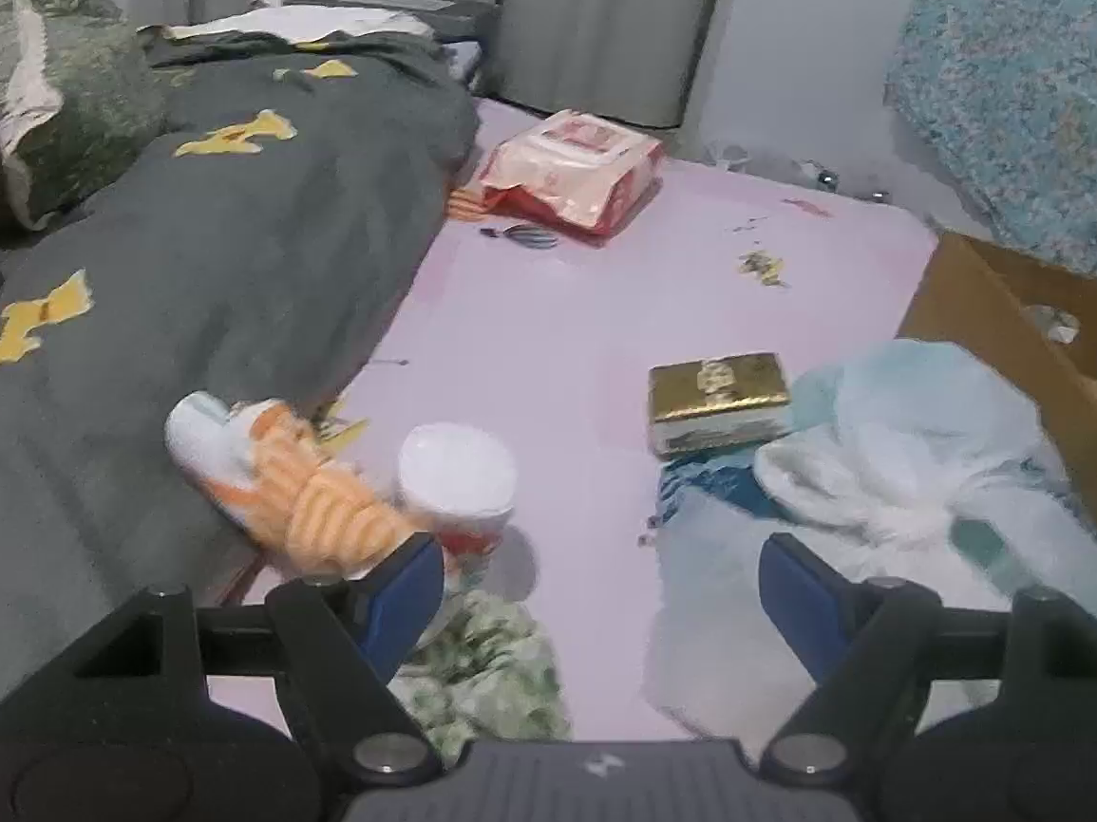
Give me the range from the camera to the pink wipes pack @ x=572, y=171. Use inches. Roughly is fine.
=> 22
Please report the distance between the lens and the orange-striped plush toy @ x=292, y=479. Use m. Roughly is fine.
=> 0.23
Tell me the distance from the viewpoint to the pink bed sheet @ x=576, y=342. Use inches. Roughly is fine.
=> 18
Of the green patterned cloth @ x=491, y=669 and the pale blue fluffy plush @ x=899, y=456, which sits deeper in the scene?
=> pale blue fluffy plush
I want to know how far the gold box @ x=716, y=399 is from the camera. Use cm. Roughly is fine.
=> 37
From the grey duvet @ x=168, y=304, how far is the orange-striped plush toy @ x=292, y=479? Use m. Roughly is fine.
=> 0.13
